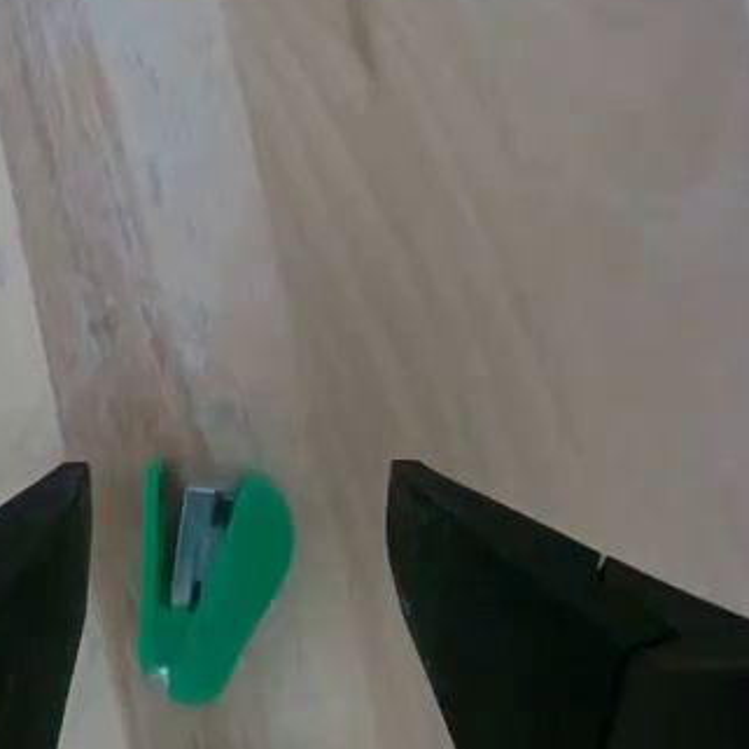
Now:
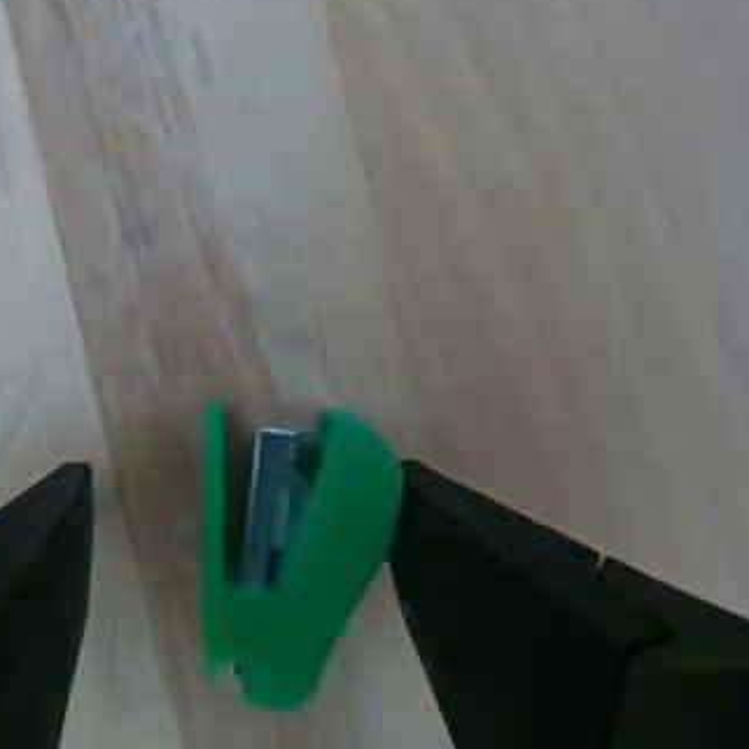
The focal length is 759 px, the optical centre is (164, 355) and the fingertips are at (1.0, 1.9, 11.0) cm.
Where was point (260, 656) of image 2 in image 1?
[184, 664]
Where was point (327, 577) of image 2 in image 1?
[237, 602]
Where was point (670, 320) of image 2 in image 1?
[523, 402]
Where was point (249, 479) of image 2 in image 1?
[178, 526]
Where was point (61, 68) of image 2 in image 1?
[46, 193]
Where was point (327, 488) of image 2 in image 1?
[237, 535]
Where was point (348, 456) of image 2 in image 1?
[253, 510]
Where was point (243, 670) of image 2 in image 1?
[172, 675]
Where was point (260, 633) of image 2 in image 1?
[184, 645]
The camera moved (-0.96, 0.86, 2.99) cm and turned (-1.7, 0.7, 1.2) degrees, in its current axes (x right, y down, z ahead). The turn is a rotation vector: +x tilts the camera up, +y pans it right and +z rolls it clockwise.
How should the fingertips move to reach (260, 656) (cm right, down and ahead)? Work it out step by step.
Same point in image 1: (184, 664)
Lens distortion: small
With the camera's turn undone = (184, 664) rotated by (1.7, -0.7, -1.2) degrees = (181, 638)
Shift in x = 181 - 260 = -79 px
Pixels from centre = 181 - 164 = 17 px
Depth = (focal length · move right - pixels from centre · move ahead) / shift = (759 · (-0.96) - 17 · 2.99) / (-79) = (-728.64 - 50.83) / (-79) = -779.47 / (-79) = 9.9 cm
Right of the camera = (x - centre x) · depth / focal length = (260 - 164) · 9.9 / 759 = 1.3 cm
Down from the camera = (y - centre y) · depth / focal length = (656 - 355) · 9.9 / 759 = 3.9 cm
From the fingertips = (right, down, depth) - fingertips = (1.3, 3.9, 9.9) - (1.0, 1.9, 11.0) = (0.3, 2.0, -1.1) cm
Between the fingers? maybe
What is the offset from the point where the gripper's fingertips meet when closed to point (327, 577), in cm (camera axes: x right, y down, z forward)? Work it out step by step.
Same point in image 1: (237, 602)
Lens distortion: small
With the camera's turn undone = (237, 602) rotated by (1.7, -0.7, -1.2) degrees = (232, 576)
Shift in x = 232 - 327 = -95 px
Pixels from centre = 232 - 164 = 68 px
Depth = (focal length · move right - pixels from centre · move ahead) / shift = (759 · (-0.96) - 68 · 2.99) / (-95) = (-728.64 - 203.32) / (-95) = -931.96 / (-95) = 9.8 cm
Right of the camera = (x - centre x) · depth / focal length = (327 - 164) · 9.8 / 759 = 2.1 cm
Down from the camera = (y - centre y) · depth / focal length = (577 - 355) · 9.8 / 759 = 2.9 cm
From the fingertips = (right, down, depth) - fingertips = (2.1, 2.9, 9.8) - (1.0, 1.9, 11.0) = (1.1, 1.0, -1.2) cm
Between the fingers? yes
